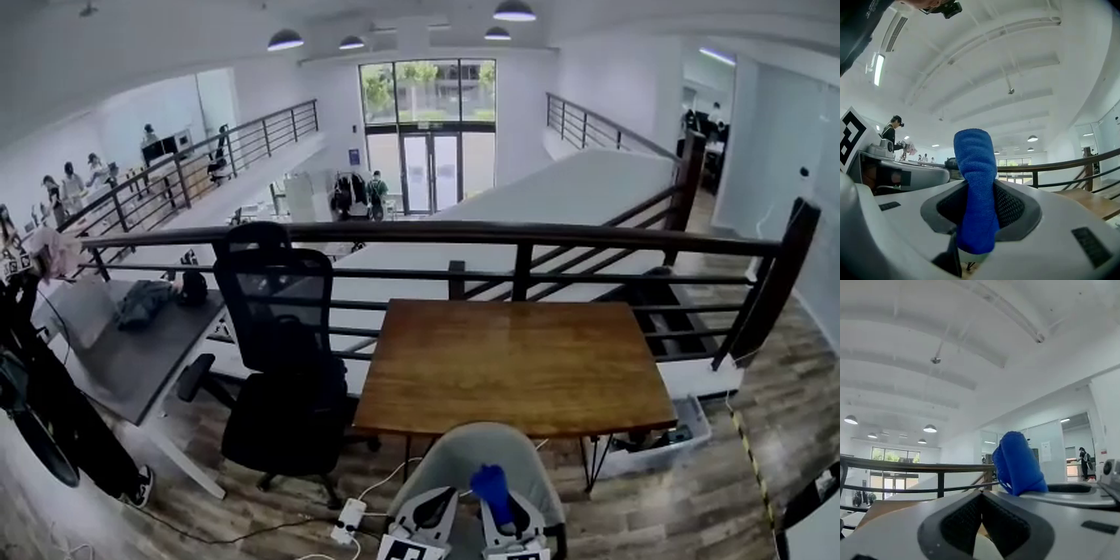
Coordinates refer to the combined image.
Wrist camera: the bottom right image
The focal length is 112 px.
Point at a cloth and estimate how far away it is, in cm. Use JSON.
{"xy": [1018, 465], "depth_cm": 12.4}
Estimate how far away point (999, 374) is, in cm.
282.4
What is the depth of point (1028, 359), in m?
2.05
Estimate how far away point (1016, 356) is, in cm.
234.8
